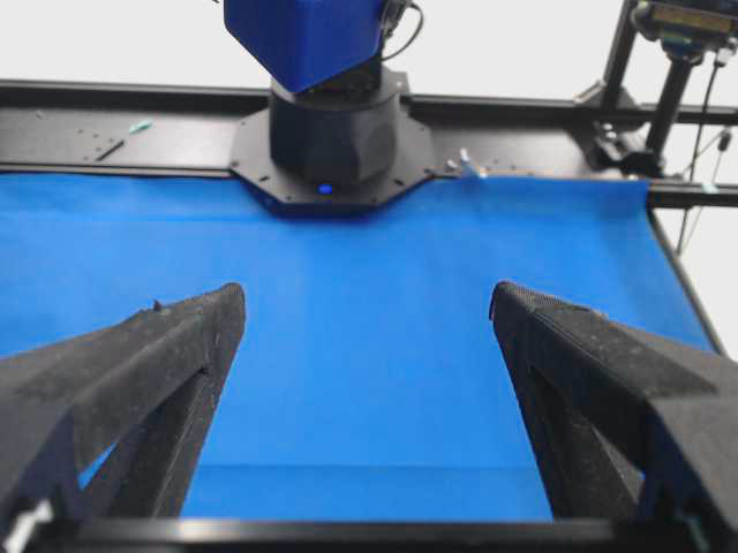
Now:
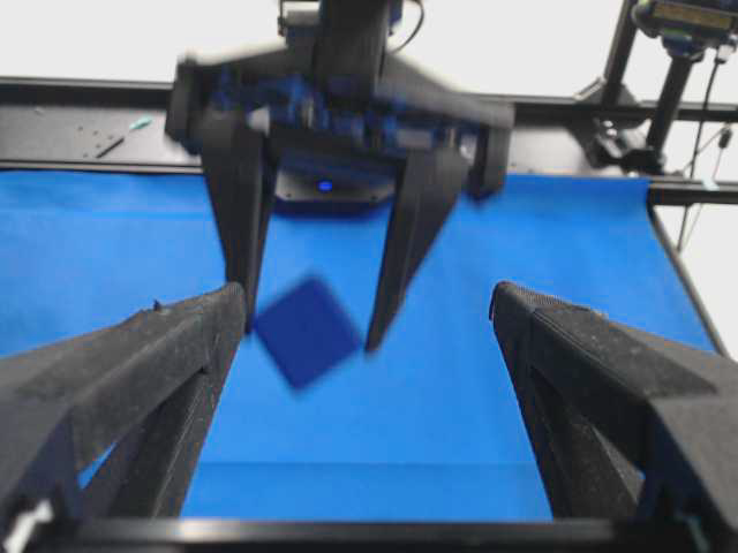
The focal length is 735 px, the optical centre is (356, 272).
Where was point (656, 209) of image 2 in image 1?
[656, 211]
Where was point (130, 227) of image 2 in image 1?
[130, 229]
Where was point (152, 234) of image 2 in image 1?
[152, 236]
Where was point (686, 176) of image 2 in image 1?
[686, 179]
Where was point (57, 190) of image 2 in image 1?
[57, 192]
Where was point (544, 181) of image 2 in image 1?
[544, 183]
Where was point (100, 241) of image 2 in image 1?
[100, 243]
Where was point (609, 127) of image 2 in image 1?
[609, 130]
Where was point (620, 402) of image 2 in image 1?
on the gripper
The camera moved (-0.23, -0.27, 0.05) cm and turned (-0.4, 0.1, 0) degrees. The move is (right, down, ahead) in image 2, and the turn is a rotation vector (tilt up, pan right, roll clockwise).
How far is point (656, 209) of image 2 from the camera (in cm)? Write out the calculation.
In image 1: (656, 211)
Lens distortion: small
Corrected for the turn = (656, 211) rotated by (0.4, -0.1, 0) degrees = (655, 206)
Parallax in y = 206 - 209 = -3 px, too small to triangulate
Depth by eye ≈ 72.9 cm
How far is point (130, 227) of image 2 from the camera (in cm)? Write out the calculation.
In image 1: (130, 229)
Lens distortion: small
Corrected for the turn = (130, 229) rotated by (0.4, -0.1, 0) degrees = (128, 224)
Parallax in y = 224 - 227 = -3 px, too small to triangulate
Depth by eye ≈ 66.2 cm
